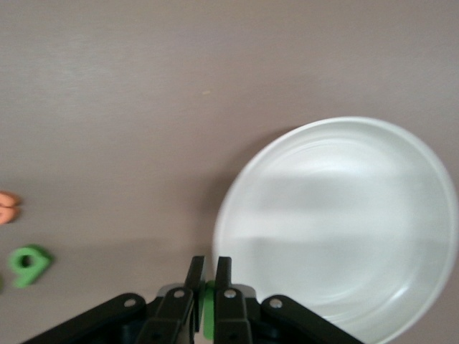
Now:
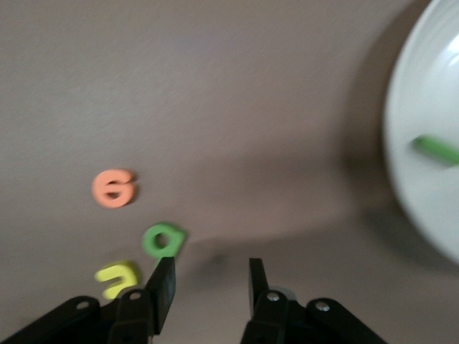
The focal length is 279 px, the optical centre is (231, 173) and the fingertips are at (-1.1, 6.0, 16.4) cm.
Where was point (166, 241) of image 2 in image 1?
[31, 263]
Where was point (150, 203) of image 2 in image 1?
[27, 227]
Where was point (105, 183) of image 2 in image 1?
out of view
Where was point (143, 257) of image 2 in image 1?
[6, 271]
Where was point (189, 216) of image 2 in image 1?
[59, 246]
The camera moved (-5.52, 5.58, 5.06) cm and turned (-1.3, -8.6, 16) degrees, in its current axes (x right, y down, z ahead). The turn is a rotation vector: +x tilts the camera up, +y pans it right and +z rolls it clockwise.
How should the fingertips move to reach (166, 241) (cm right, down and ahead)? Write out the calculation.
Match in image 1: (31, 263)
Lens distortion: small
With the camera's turn undone = (31, 263) rotated by (1.3, 8.6, -16) degrees = (117, 291)
Shift in y = 291 - 241 = 50 px
Pixels from centre = 291 - 173 = 118 px
Depth = (focal length * move down - pixels from centre * move ahead) / shift = (279 * 5.58 - 118 * 5.06) / 50 = (1556.82 - 597.08) / 50 = 959.74 / 50 = 19.2 cm
Right of the camera = (x - centre x) * depth / focal length = (166 - 231) * 19.2 / 279 = -4.5 cm
Down from the camera = (y - centre y) * depth / focal length = (241 - 173) * 19.2 / 279 = 4.7 cm
From the fingertips = (right, down, depth) - fingertips = (-4.5, 4.7, 19.2) - (-1.1, 6.0, 16.4) = (-3.4, -1.3, 2.8) cm
Between the fingers? no
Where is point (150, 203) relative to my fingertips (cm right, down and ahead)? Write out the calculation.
Match in image 1: (27, 227)
Lens distortion: small
With the camera's turn undone = (27, 227) rotated by (1.3, 8.6, -16) degrees = (105, 260)
Shift in y = 260 - 203 = 57 px
Pixels from centre = 260 - 173 = 87 px
Depth = (focal length * move down - pixels from centre * move ahead) / shift = (279 * 5.58 - 87 * 5.06) / 57 = (1556.82 - 440.22) / 57 = 1116.6 / 57 = 19.6 cm
Right of the camera = (x - centre x) * depth / focal length = (150 - 231) * 19.6 / 279 = -5.7 cm
Down from the camera = (y - centre y) * depth / focal length = (203 - 173) * 19.6 / 279 = 2.1 cm
From the fingertips = (right, down, depth) - fingertips = (-5.7, 2.1, 19.6) - (-1.1, 6.0, 16.4) = (-4.6, -3.9, 3.2) cm
Between the fingers? no
